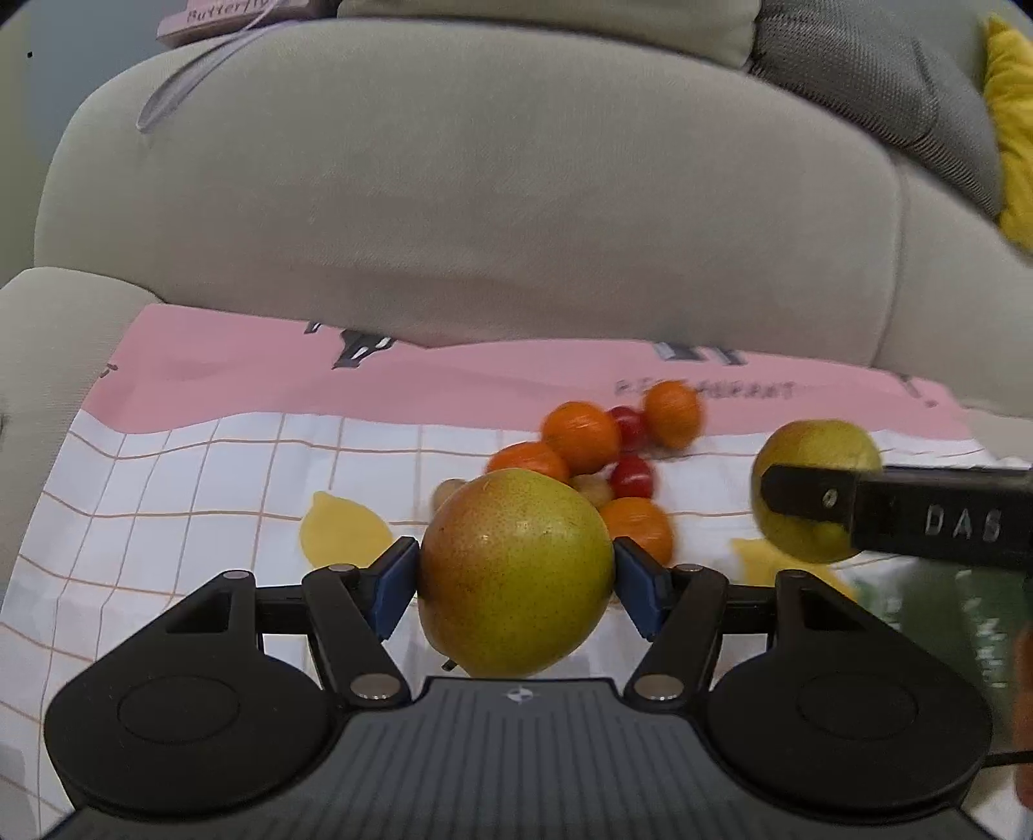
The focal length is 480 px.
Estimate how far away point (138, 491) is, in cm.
23.3
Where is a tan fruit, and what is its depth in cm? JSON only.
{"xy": [514, 585], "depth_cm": 11.8}
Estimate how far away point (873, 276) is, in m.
0.398
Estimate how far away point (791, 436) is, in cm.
17.2
